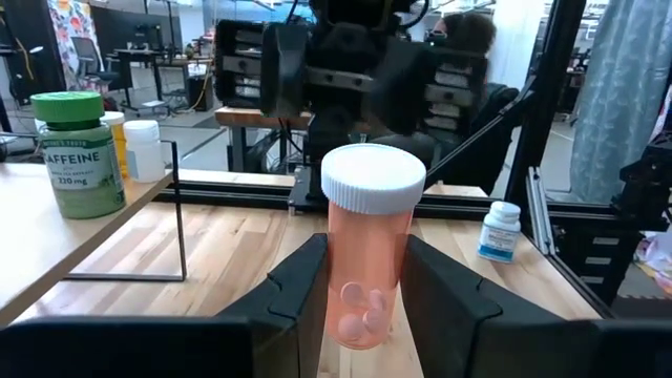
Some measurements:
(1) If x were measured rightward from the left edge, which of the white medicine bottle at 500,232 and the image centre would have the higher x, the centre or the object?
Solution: The object.
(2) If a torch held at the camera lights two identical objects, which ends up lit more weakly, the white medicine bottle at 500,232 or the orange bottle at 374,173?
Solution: The white medicine bottle.
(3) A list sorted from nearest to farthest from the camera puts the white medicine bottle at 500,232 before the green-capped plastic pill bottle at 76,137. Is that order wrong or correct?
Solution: Wrong.
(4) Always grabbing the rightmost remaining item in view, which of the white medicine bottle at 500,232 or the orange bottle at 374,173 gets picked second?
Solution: The orange bottle.
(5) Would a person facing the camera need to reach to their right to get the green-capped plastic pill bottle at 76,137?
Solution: Yes.
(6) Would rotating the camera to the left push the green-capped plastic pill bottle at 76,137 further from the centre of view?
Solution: No.
